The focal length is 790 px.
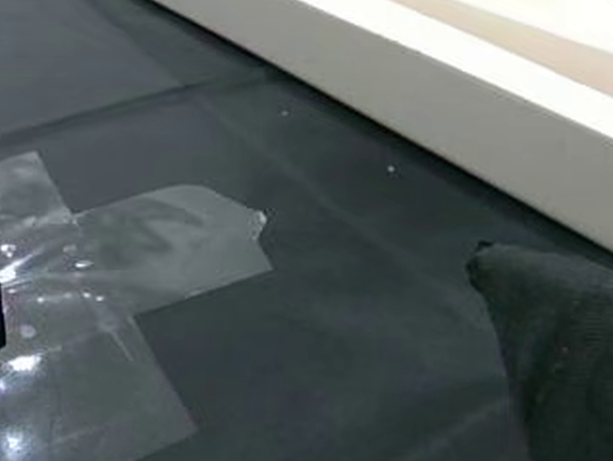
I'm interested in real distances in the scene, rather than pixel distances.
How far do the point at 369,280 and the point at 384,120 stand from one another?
0.09 metres

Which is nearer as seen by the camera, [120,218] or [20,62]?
[120,218]

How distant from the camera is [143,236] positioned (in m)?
0.24

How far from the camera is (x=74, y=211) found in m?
0.25

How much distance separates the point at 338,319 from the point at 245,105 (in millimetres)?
132

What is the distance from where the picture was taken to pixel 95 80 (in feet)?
1.10

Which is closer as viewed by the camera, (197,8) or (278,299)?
(278,299)

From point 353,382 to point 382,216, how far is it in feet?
0.24

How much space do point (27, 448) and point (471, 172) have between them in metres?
0.17

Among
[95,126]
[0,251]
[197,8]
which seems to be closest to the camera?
[0,251]

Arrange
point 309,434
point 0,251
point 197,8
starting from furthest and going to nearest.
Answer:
point 197,8 > point 0,251 > point 309,434

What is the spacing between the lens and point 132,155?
283mm

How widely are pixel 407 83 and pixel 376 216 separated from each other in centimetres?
5.7

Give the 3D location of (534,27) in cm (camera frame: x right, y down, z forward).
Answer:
(8.2, -7.3, 29.5)

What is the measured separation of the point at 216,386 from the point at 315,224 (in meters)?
0.07

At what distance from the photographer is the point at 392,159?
28.3 cm

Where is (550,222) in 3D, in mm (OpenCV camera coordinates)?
(73, -3, 253)

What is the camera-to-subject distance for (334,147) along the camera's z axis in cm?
28.9

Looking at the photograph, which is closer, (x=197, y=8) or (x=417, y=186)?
(x=417, y=186)

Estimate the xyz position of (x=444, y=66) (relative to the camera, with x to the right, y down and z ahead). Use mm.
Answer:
(45, -54, 266)

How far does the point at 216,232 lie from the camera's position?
0.798ft

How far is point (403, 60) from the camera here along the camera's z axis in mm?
280

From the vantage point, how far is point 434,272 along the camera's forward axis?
0.23 meters
